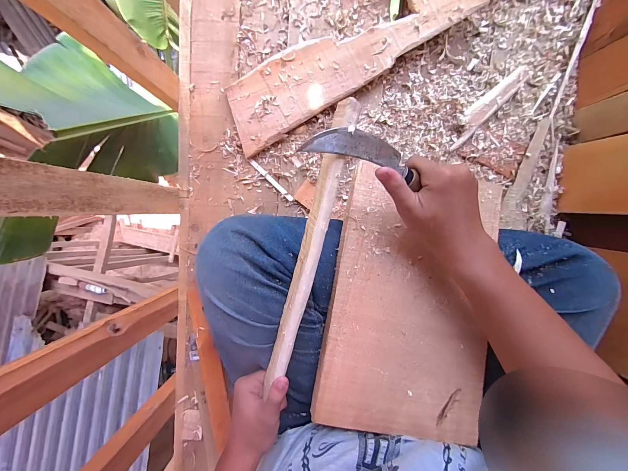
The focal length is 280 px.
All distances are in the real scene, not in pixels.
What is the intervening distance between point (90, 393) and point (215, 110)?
1715mm

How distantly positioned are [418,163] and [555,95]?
0.410 metres

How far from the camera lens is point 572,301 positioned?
33.5 cm

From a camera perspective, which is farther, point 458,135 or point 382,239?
point 458,135

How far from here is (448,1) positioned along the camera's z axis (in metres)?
0.448

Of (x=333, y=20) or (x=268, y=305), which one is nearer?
(x=268, y=305)

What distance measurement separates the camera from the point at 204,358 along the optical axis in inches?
21.00

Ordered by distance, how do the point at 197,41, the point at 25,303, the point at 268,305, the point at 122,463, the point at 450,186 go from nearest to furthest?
the point at 450,186 < the point at 268,305 < the point at 122,463 < the point at 197,41 < the point at 25,303

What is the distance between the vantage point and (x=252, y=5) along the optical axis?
0.494 meters

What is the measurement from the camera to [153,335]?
4.723 ft

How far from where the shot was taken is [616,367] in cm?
38.5

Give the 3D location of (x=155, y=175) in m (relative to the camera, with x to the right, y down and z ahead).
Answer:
(-0.606, -0.228, 1.069)

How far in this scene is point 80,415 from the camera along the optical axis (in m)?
1.445

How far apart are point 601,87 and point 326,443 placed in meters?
0.664

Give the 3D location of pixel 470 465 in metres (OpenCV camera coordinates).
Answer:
(0.176, 0.260, 0.317)

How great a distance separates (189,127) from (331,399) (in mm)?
501

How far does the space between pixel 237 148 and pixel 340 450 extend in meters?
0.481

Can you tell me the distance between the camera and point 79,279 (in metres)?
1.520

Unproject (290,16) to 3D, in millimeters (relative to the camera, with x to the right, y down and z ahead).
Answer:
(-41, -388, 495)

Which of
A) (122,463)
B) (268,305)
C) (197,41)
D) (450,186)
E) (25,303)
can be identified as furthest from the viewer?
(25,303)

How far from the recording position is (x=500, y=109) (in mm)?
498

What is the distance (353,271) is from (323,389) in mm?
141

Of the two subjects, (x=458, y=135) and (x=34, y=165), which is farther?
(x=458, y=135)
